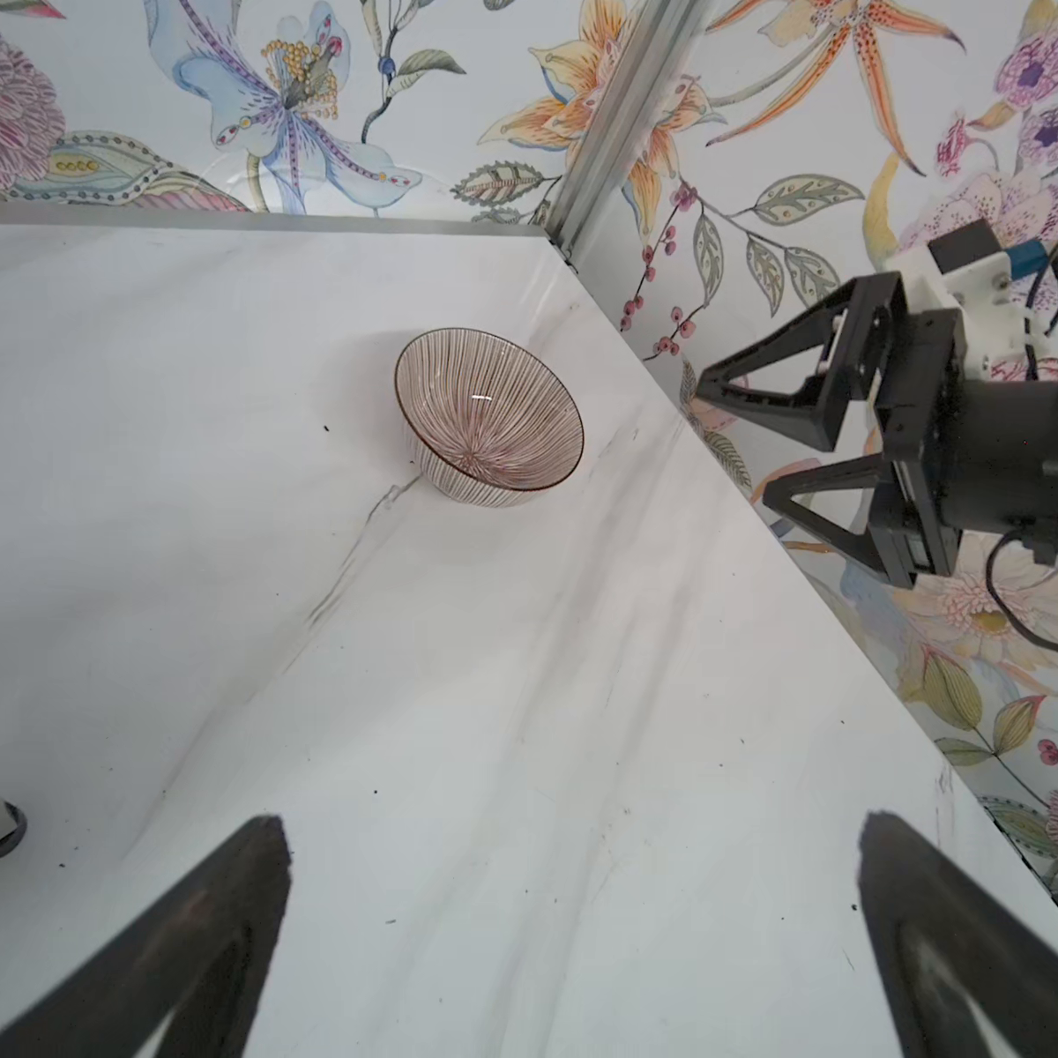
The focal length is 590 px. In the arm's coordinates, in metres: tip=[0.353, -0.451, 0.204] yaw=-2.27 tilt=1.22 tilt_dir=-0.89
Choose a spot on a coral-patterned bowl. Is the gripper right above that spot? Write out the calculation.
Coral-patterned bowl: at (487, 406)
Where the gripper would land: (340, 976)
Error right in the image ≈ 0.021 m
Error up in the image ≈ 0.286 m
Image right, in the arm's axes = (cos(yaw), sin(yaw)) = (cos(-2.27), sin(-2.27)) = (-0.644, -0.765)
Image up, in the arm's axes = (-sin(yaw), cos(yaw)) = (0.765, -0.644)
Move = error right · image right + error up · image up = 0.021 · (-0.644, -0.765) + 0.286 · (0.765, -0.644) = (0.205, -0.200) m
Goal = tip + move = (0.353, -0.451) + (0.205, -0.200) = (0.558, -0.651) m
Distance to move = √(0.205² + (-0.200)²) = 0.286 m
Lined up (within 0.02 m)? 0.286 ≥ 0.02, so no
